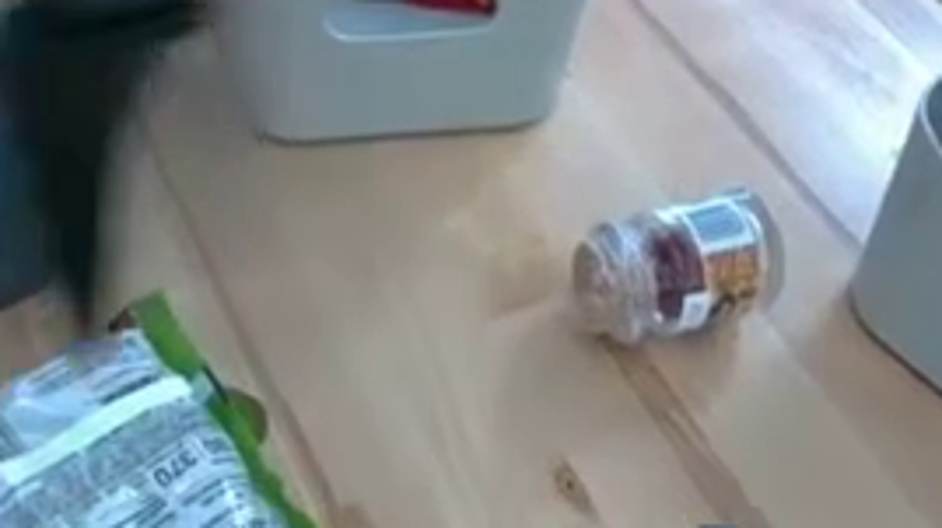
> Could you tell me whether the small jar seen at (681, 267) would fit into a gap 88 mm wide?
Yes
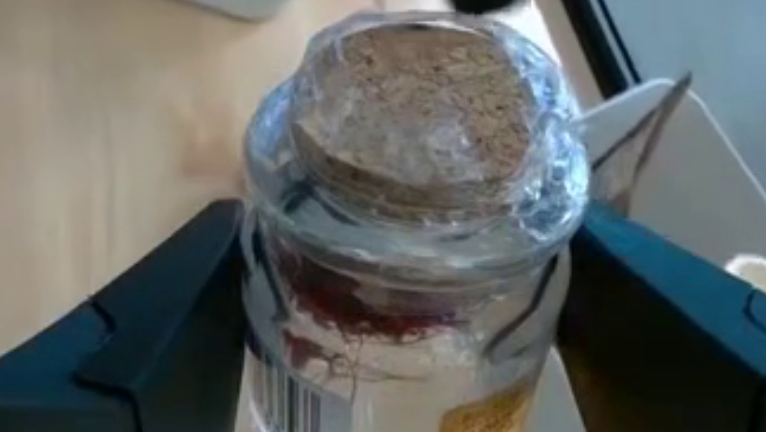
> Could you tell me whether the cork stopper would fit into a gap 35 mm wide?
Yes
